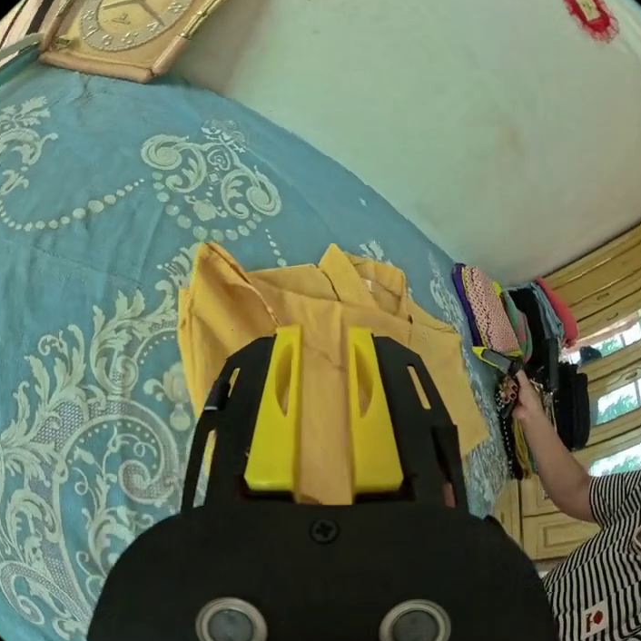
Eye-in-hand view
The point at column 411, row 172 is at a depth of 38 inches.
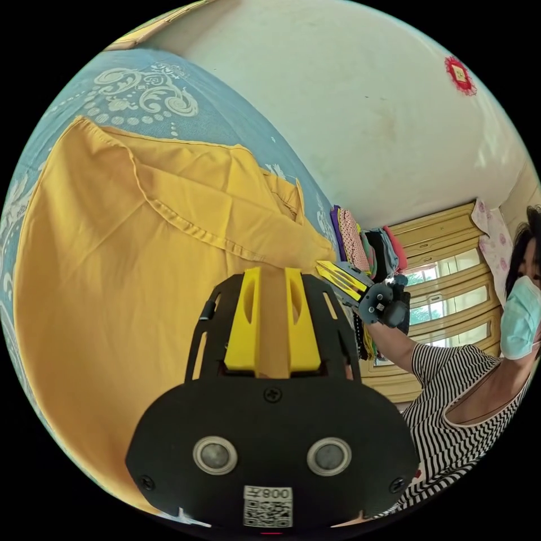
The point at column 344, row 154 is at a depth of 32 inches.
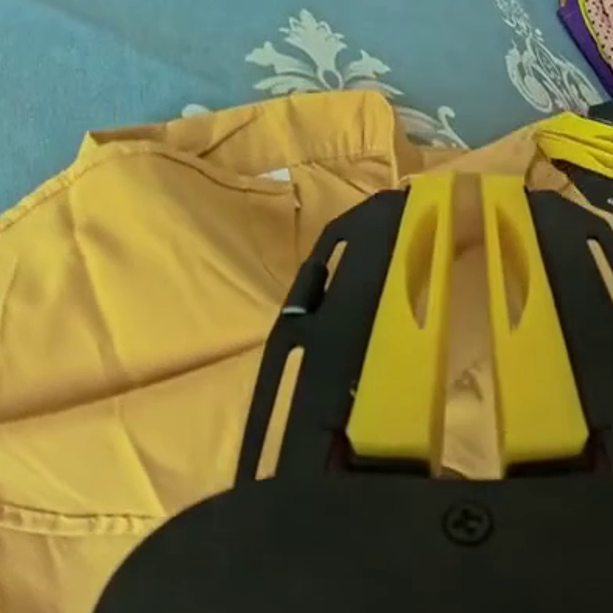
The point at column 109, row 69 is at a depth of 13 inches.
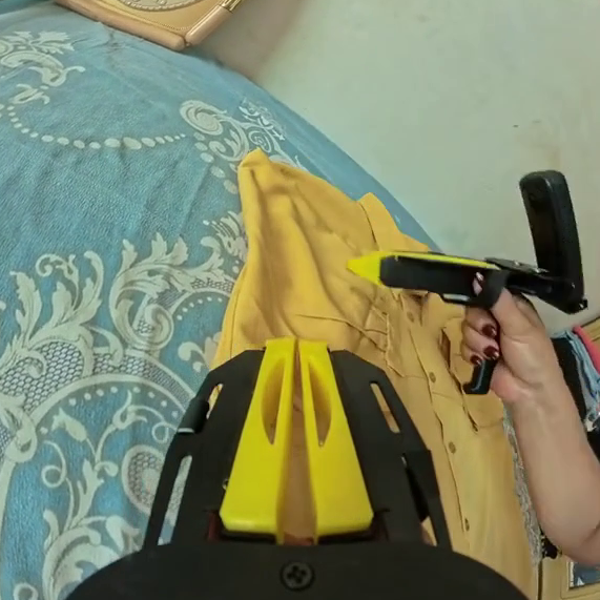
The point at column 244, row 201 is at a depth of 15 inches.
